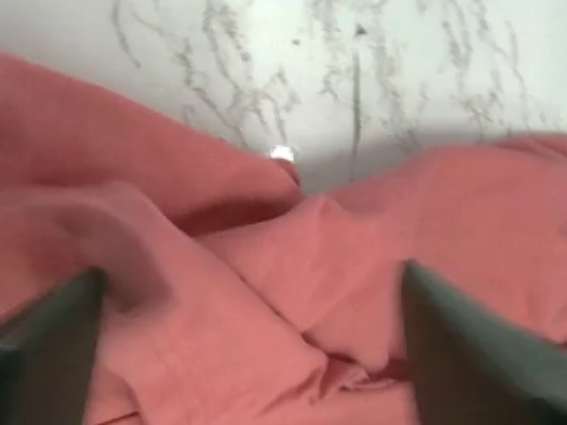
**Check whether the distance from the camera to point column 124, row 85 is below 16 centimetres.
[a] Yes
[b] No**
b

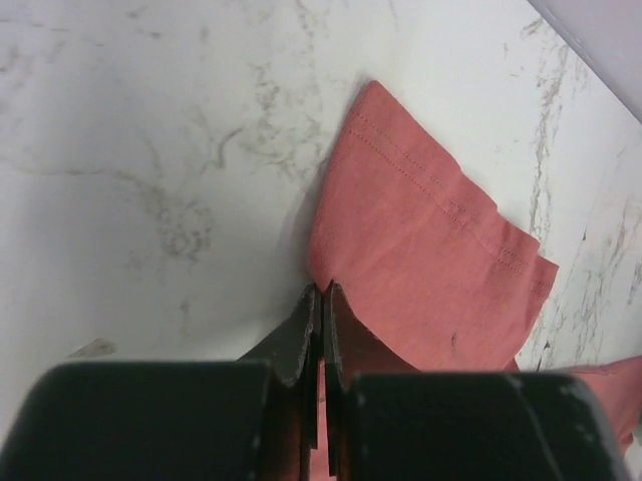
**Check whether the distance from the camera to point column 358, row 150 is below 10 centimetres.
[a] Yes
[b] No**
b

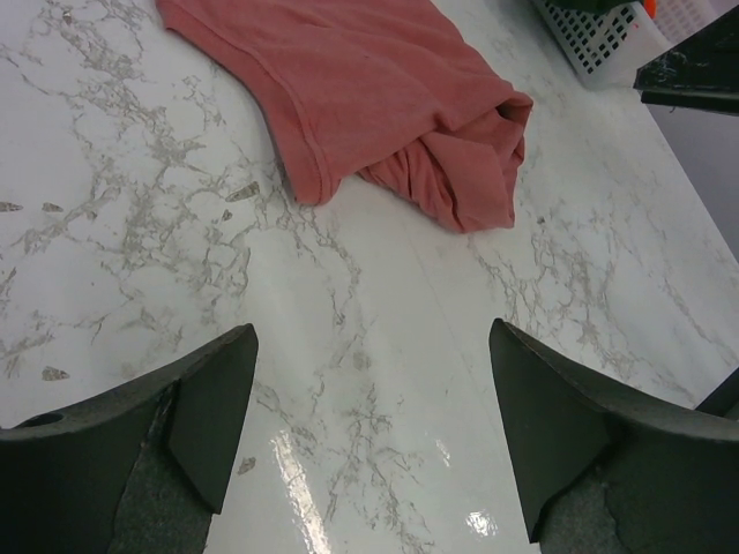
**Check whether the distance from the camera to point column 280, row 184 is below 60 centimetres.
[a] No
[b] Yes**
b

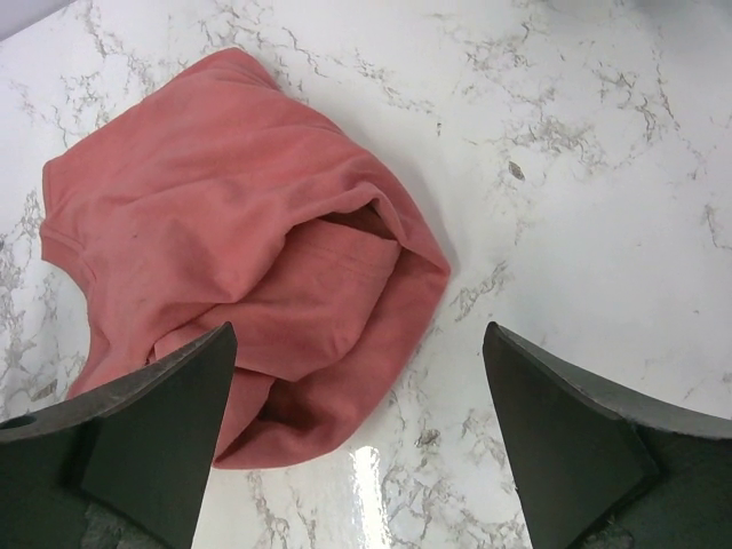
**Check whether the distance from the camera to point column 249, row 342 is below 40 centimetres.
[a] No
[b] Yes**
b

